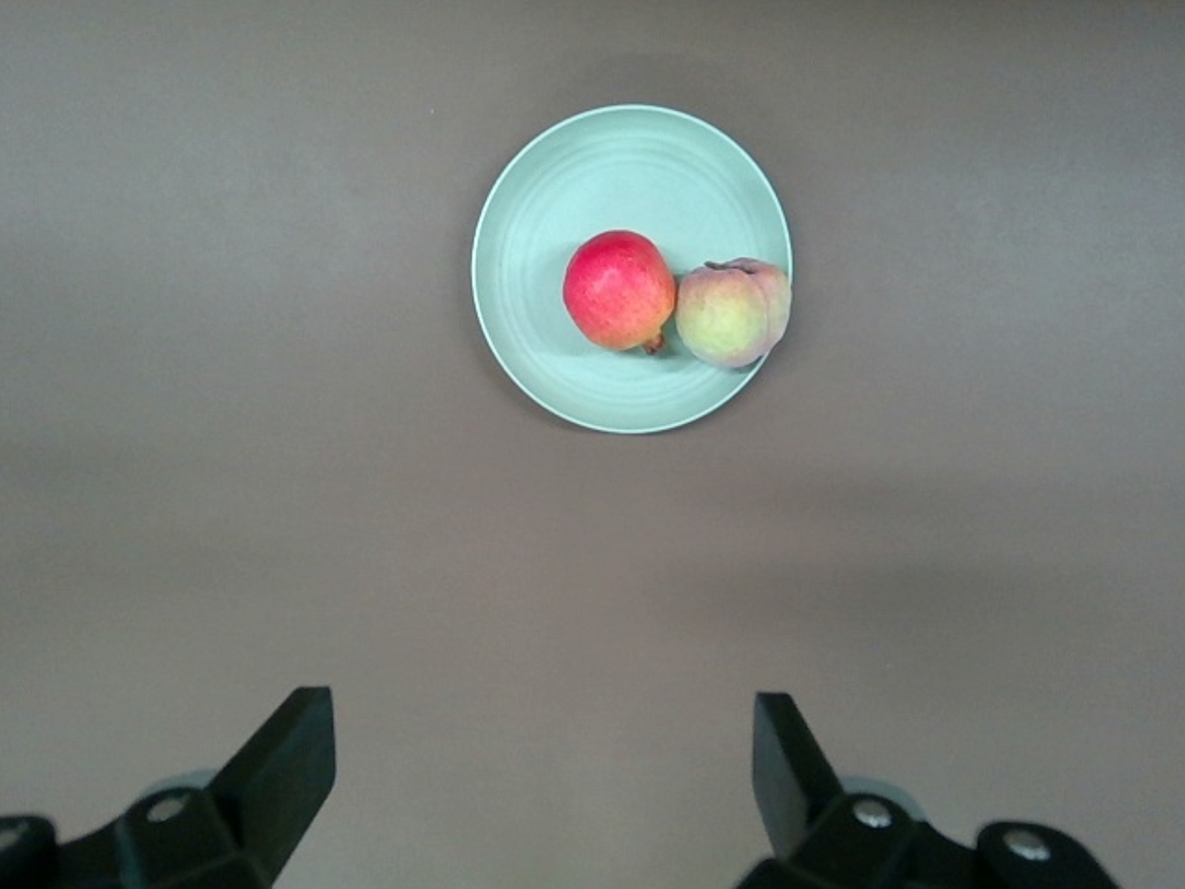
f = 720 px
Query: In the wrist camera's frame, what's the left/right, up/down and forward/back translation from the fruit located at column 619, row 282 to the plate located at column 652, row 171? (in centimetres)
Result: 2.5cm right, then 9.1cm up, then 4.6cm forward
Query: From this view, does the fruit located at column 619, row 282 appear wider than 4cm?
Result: yes
